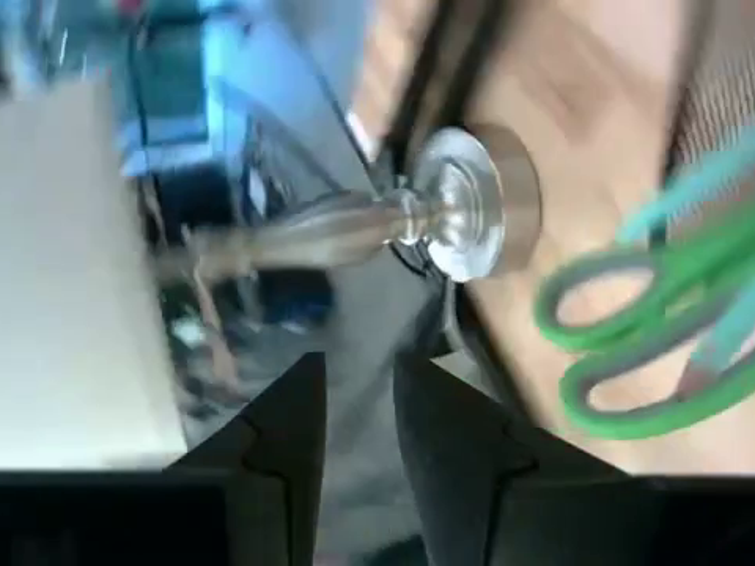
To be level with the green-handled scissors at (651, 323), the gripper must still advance 2.3 in.
